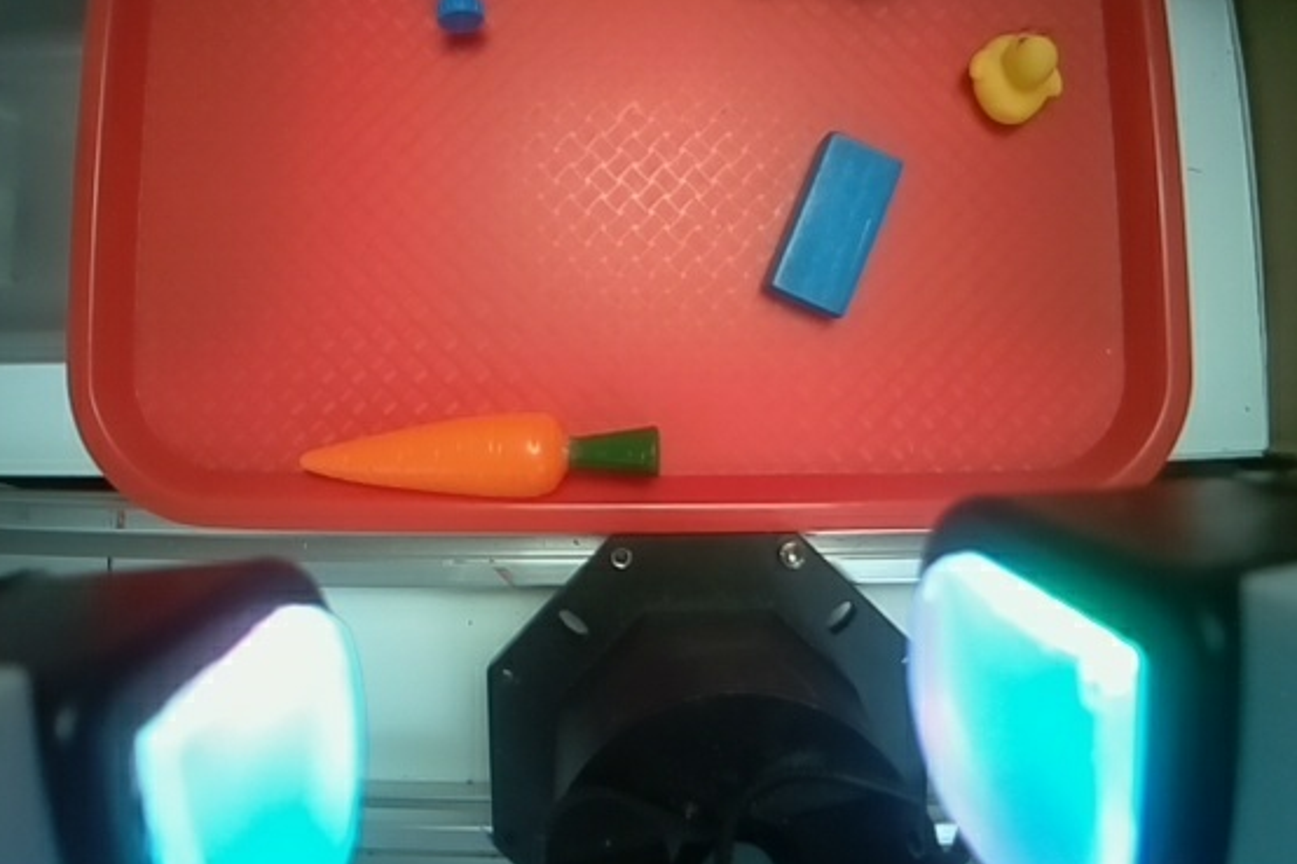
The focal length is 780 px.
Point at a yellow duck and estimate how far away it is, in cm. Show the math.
Location: (1017, 76)
Edges: (972, 79), (1061, 79)
Span in the image = 1061 - 972 = 89 px
True span ≈ 3.5 cm
Depth = focal length × true span / span in the image = 780 × 3.5 / 89 = 30.7 cm
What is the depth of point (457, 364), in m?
0.284
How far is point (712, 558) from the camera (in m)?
0.261
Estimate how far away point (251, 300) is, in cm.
28.4
